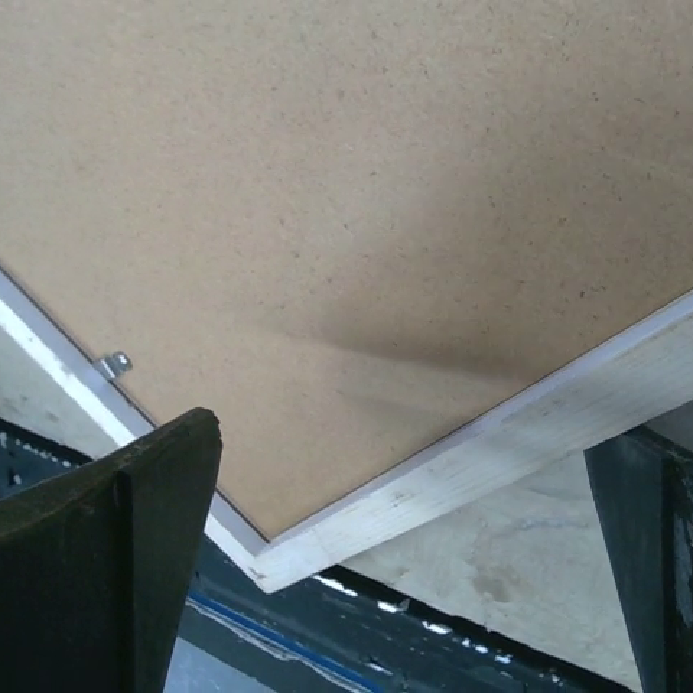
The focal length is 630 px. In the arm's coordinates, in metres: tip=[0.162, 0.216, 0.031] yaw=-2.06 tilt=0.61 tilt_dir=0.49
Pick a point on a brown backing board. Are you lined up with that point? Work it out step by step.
Brown backing board: pixel (348, 202)
Where the gripper would land if lowered straight down: (442, 377)
Offset right in the image ≈ -0.026 m
Offset up in the image ≈ 0.043 m
Image right, in the arm's axes = (cos(yaw), sin(yaw)) = (cos(-2.06), sin(-2.06)) = (-0.470, -0.883)
Image up, in the arm's axes = (-sin(yaw), cos(yaw)) = (0.883, -0.470)
Move = offset right × image right + offset up × image up = -0.026 × (-0.470, -0.883) + 0.043 × (0.883, -0.470) = (0.050, 0.003) m
Goal = tip + move = (0.162, 0.216) + (0.050, 0.003) = (0.212, 0.219) m
Distance to move = √(0.050² + 0.003²) = 0.050 m
Lined up (within 0.02 m)? 0.050 ≥ 0.02, so no
